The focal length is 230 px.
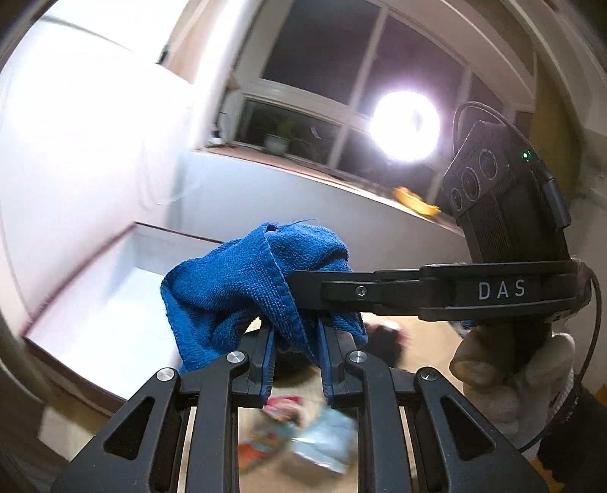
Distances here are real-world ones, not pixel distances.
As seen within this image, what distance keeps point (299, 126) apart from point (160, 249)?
1165 millimetres

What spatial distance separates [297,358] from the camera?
29.1 centimetres

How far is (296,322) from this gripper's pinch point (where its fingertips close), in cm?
3.4

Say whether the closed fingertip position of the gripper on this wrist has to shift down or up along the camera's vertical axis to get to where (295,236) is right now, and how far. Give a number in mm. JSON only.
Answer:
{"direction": "up", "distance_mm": 43}

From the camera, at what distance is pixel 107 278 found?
281 mm

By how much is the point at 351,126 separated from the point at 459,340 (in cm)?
132.8

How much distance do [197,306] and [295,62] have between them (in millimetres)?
1516

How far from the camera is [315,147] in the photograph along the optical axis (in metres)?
1.333

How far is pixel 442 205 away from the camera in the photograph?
1.704 metres

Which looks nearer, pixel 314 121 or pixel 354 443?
pixel 354 443

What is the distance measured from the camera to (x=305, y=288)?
0.343 feet

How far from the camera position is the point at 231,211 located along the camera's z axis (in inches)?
28.53

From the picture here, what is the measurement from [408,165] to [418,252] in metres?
0.917

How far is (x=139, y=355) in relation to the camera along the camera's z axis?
0.780 feet

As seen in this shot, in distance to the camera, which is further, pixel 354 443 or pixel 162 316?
pixel 162 316

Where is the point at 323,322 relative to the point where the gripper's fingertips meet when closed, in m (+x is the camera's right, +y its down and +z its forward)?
(0.011, -0.003, -0.030)

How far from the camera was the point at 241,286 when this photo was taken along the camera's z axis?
10.3cm

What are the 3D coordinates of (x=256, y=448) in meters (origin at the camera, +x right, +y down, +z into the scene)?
(-0.047, 0.213, 0.186)

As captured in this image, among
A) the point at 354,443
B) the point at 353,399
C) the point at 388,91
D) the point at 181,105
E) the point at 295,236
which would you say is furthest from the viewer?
the point at 388,91

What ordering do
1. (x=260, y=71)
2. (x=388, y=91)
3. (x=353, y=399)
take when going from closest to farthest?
(x=353, y=399), (x=260, y=71), (x=388, y=91)

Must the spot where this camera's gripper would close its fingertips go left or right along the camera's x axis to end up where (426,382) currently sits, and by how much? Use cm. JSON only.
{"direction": "right", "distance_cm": 4.1}

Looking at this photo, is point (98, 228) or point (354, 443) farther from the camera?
point (98, 228)

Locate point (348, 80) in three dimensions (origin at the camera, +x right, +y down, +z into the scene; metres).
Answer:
(0.306, -1.082, 1.164)

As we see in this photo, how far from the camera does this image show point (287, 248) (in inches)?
4.60

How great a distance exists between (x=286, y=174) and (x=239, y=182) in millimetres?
150

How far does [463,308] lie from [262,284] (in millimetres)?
81

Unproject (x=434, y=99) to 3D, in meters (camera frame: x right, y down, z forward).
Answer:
(1.019, -1.152, 1.268)
